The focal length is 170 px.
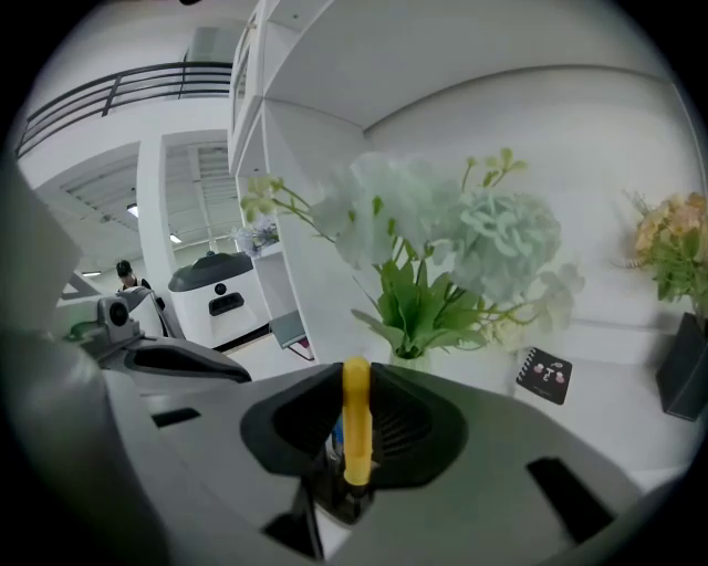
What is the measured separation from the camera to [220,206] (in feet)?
9.62

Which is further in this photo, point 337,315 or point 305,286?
point 337,315

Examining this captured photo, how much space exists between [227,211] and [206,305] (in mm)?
4051

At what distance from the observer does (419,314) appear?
4.62 inches

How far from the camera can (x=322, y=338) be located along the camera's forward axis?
0.915ft

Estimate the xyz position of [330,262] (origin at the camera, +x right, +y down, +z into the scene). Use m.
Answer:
(-0.045, -0.035, 0.280)

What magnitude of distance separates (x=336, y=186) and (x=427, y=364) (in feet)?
0.53

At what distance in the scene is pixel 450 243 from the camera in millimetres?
50

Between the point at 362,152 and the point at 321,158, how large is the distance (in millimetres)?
123

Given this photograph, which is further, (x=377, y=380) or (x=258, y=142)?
(x=258, y=142)

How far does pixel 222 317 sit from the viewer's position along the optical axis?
65.9 centimetres

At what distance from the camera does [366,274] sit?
34.6 cm

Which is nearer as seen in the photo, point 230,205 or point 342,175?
point 342,175

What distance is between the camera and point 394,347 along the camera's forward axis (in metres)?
0.14

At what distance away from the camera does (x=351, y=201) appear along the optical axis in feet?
0.21

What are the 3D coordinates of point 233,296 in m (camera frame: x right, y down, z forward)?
(-0.589, 0.066, 0.697)

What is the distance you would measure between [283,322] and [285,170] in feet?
1.09
